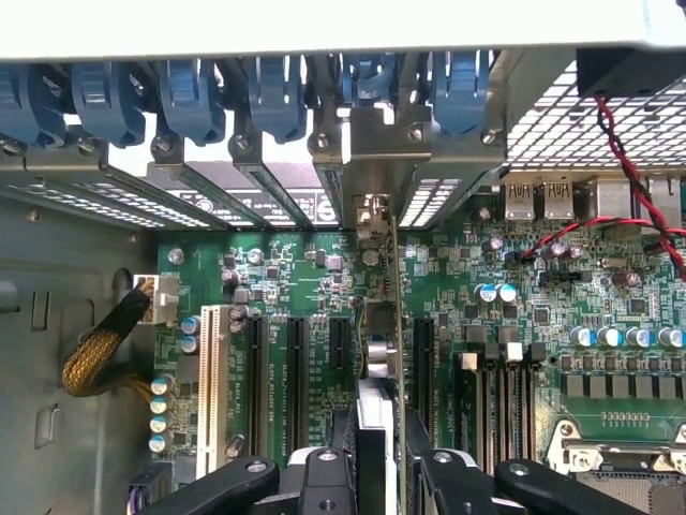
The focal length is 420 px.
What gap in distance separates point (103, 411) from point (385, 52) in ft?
0.63

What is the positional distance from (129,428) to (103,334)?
78 millimetres

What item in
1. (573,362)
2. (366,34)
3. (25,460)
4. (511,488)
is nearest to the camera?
(366,34)

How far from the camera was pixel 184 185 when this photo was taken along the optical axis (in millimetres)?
139

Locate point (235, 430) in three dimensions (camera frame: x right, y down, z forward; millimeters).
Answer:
(-53, 84, 209)

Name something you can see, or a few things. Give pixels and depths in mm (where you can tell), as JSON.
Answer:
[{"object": "motherboard", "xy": [280, 279], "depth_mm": 215}, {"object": "gpu", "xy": [382, 358]}]

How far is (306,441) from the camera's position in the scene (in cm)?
20.7

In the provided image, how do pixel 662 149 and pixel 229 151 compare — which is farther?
pixel 662 149

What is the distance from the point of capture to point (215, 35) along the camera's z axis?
0.07m

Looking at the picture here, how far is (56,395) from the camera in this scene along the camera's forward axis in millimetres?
159

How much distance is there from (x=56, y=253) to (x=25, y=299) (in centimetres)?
2.2

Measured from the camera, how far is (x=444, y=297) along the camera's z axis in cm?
20.9

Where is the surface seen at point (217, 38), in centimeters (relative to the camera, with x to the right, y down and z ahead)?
(-1.9, -3.5, 6.5)

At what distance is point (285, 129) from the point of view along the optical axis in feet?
0.32

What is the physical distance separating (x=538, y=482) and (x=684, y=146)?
0.436 ft

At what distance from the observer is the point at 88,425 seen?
0.581ft

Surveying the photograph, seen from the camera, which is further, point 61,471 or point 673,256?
point 61,471

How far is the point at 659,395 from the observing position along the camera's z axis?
194mm
